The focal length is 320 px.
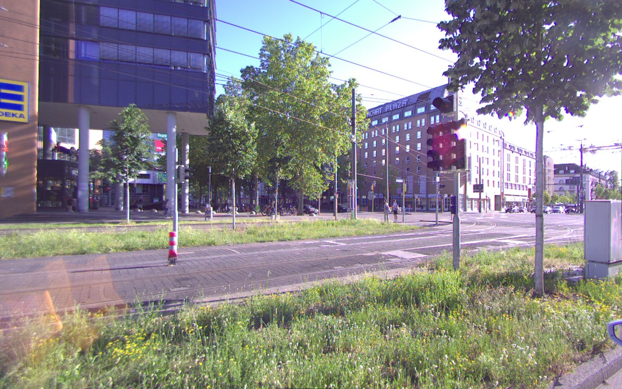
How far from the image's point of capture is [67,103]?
2938cm

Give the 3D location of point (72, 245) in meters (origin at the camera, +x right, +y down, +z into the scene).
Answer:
(-7.93, 1.53, 10.51)

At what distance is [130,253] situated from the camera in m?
9.51

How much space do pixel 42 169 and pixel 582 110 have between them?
127 ft

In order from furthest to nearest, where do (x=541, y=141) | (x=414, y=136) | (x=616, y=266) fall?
1. (x=414, y=136)
2. (x=616, y=266)
3. (x=541, y=141)

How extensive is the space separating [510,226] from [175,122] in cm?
3406

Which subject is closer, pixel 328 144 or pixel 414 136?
pixel 328 144

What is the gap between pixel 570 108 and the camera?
442 cm

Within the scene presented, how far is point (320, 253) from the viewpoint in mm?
9910

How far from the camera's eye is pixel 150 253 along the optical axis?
973 cm

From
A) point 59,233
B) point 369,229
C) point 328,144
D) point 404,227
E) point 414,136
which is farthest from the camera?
point 414,136

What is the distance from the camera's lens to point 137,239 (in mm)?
10914

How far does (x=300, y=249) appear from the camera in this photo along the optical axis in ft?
34.1

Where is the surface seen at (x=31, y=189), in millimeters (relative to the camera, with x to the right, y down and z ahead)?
(-22252, -548, 25215)

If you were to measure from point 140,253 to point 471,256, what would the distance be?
9559 mm

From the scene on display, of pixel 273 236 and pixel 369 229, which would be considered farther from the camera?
pixel 369 229

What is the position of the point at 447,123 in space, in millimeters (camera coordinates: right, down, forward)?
(3073, -1618, 7290)

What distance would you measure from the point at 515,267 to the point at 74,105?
3677 cm

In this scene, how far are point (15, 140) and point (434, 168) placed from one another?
31212mm

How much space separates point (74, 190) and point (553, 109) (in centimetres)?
3988

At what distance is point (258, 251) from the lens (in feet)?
33.0

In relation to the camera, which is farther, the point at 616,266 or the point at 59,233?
the point at 59,233

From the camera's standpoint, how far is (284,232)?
48.6 ft
